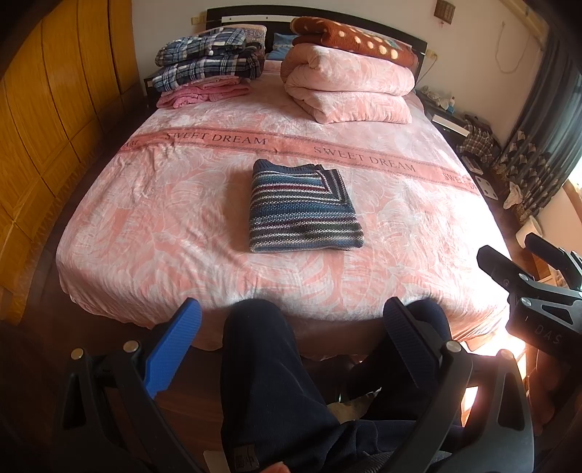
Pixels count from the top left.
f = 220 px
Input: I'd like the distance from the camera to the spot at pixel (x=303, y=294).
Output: 45.3 cm
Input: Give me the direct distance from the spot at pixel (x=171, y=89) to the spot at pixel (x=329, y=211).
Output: 105.4 cm
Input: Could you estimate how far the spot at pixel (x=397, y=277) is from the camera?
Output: 49.9 cm
